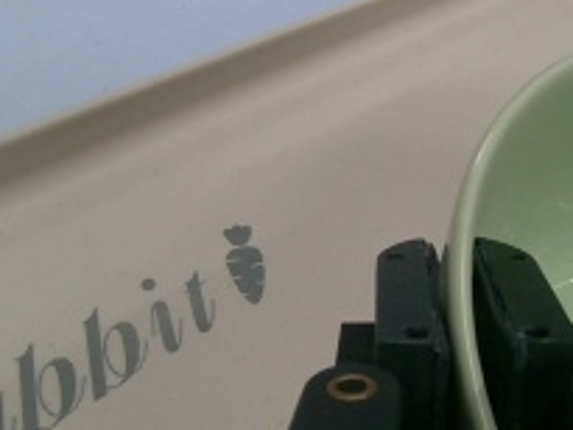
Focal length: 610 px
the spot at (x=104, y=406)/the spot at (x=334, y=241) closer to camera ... The spot at (x=104, y=406)
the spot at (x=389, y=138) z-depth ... 168 mm
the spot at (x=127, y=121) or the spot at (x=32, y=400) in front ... The spot at (x=32, y=400)
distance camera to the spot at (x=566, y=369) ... 66 mm
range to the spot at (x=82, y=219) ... 144 mm
